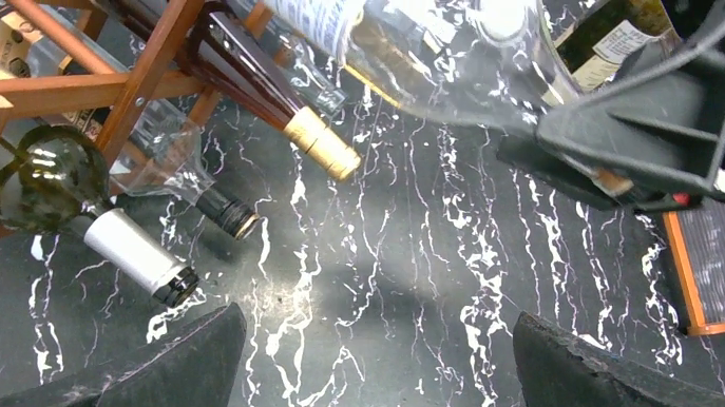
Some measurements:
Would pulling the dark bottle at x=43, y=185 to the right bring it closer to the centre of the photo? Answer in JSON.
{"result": "yes"}
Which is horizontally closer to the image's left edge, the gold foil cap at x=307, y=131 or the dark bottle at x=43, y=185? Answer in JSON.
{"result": "the dark bottle"}
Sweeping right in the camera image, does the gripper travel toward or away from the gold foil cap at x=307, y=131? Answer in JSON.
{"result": "away from"}
